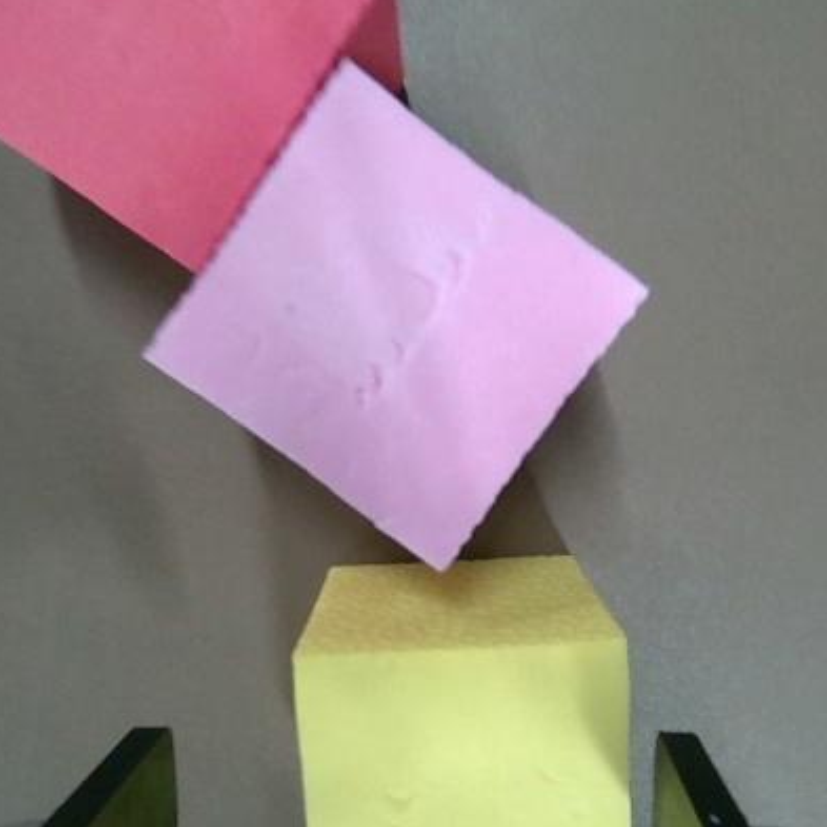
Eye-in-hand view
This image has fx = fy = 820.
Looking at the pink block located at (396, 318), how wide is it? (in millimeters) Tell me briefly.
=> It's about 61 mm across.
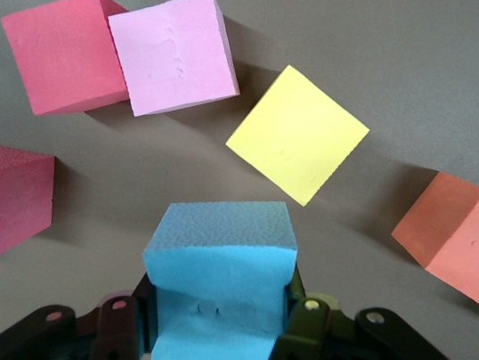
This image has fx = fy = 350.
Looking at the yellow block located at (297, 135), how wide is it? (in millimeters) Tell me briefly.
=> It's about 60 mm across.
